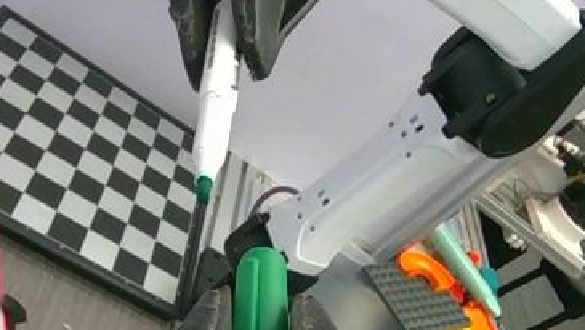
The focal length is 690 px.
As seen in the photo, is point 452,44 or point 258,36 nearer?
point 258,36

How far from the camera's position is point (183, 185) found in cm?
83.0

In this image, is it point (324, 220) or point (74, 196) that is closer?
point (324, 220)

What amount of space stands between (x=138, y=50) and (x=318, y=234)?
40.0cm

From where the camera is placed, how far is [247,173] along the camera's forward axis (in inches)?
38.39

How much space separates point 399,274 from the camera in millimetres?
1013

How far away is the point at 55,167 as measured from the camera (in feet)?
2.316

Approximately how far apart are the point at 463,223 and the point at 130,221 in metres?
0.803

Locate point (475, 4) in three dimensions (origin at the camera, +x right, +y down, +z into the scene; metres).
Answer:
(0.114, -0.100, 0.447)

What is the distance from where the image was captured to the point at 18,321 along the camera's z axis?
1.833 ft

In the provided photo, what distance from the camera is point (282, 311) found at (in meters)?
0.143

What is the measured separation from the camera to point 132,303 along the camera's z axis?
0.678m

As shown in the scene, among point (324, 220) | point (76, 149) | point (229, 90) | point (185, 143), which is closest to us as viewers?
point (229, 90)

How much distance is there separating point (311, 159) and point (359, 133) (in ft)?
0.259

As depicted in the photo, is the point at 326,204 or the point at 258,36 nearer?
the point at 258,36

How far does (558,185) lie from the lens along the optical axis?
1575mm

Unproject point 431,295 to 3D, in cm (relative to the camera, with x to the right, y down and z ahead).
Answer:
(20.3, 19.2, 101.0)

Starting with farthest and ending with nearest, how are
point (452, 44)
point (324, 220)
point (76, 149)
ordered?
point (76, 149), point (324, 220), point (452, 44)

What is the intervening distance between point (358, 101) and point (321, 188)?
12.40 inches

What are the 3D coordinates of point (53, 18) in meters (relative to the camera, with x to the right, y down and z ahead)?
(-0.297, -0.181, 0.865)

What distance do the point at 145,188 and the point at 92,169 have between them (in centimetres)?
6.6

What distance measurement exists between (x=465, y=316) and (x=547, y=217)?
680 mm

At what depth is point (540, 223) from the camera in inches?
61.71
